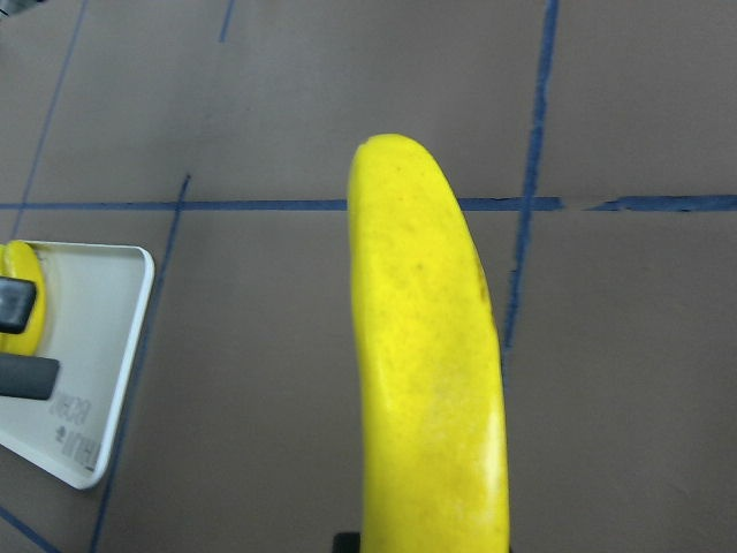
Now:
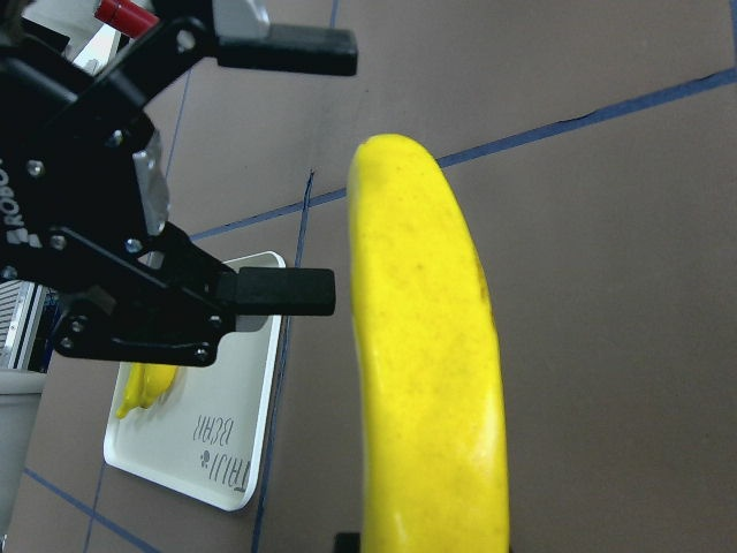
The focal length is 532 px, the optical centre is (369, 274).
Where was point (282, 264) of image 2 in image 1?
[150, 261]
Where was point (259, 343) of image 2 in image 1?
[120, 334]
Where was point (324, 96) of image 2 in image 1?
[208, 99]
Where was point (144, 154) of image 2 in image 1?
moved
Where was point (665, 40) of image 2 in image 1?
[481, 155]
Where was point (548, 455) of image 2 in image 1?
[340, 481]
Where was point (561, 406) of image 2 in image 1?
[356, 443]
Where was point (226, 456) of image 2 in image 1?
[80, 435]
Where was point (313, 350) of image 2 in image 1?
[170, 352]
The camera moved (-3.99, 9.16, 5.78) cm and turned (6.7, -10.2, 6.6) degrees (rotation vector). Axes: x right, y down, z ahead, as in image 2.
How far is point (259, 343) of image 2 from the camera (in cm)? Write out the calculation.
Match in image 1: (120, 334)
Lens distortion: small
With the camera's turn undone = (120, 334) rotated by (-6.7, 10.2, -6.6) degrees = (235, 414)
Disparity in y = 414 - 343 = 71 px
Pixels from centre = 414 - 274 = 140 px
Depth = (focal length × move down - pixels from centre × move ahead) / disparity = (532 × 9.16 - 140 × 5.78) / 71 = (4873.12 - 809.2) / 71 = 4063.92 / 71 = 57.2 cm
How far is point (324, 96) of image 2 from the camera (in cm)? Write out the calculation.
Match in image 1: (208, 99)
Lens distortion: small
With the camera's turn undone = (208, 99) rotated by (-6.7, 10.2, -6.6) degrees = (296, 184)
Disparity in y = 184 - 96 = 88 px
Pixels from centre = 184 - 274 = -90 px
Depth = (focal length × move down - pixels from centre × move ahead) / disparity = (532 × 9.16 - (-90) × 5.78) / 88 = (4873.12 - (-520.2)) / 88 = 5393.32 / 88 = 61.3 cm
